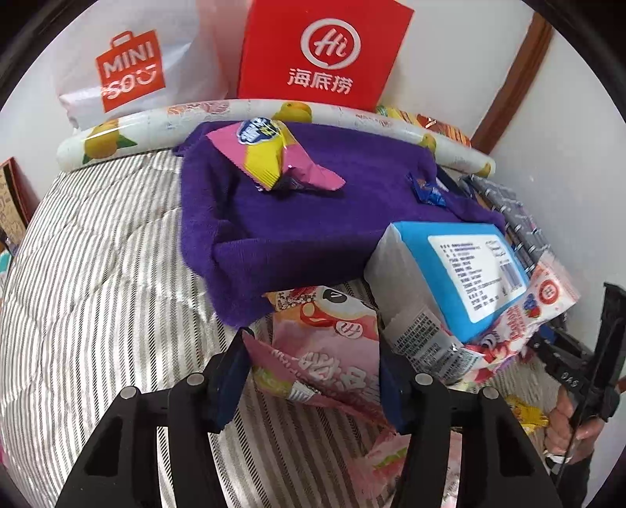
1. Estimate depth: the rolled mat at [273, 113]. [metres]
0.245 m
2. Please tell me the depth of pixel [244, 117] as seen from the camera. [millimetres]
236 mm
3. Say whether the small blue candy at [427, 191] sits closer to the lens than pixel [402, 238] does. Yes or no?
no
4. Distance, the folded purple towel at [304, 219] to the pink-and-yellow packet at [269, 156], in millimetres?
62 mm
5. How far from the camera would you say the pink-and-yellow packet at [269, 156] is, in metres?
0.173 m
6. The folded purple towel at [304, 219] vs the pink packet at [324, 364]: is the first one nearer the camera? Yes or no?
no
